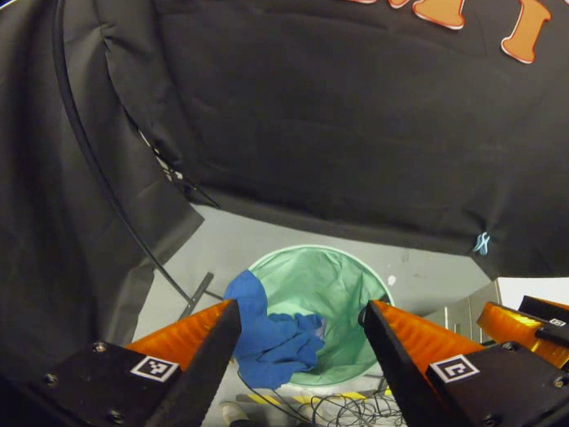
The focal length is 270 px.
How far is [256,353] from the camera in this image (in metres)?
0.353

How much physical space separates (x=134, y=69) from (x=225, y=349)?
33.57 inches

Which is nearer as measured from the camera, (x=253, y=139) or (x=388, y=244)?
(x=253, y=139)

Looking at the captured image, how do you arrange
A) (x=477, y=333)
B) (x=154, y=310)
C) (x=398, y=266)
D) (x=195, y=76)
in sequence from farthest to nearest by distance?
(x=398, y=266), (x=154, y=310), (x=195, y=76), (x=477, y=333)

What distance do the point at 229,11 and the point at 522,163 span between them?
1.027 m

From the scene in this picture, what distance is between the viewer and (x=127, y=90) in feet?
2.035

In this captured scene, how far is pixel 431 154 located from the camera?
2.310ft

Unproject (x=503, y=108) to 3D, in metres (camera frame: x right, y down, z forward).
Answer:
(0.595, -0.314, 0.465)

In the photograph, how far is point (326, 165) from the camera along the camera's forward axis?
851mm

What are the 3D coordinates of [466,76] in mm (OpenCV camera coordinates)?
(451, -385, 446)

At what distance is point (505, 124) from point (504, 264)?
0.873 metres

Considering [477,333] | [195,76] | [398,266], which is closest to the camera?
[477,333]

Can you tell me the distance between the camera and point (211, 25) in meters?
0.500

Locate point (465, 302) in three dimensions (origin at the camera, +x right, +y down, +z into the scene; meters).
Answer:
(0.479, 0.289, 0.543)

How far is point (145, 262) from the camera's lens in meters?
0.940

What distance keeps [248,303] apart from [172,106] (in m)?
0.736

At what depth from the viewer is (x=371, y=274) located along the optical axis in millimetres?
592

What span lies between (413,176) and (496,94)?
0.431 metres

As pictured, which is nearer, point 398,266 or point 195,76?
point 195,76

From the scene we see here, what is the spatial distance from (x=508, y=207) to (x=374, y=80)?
76.9 centimetres

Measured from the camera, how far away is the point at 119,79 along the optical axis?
0.569m

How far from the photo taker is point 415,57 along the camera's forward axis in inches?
18.35

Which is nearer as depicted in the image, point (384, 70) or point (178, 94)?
point (384, 70)
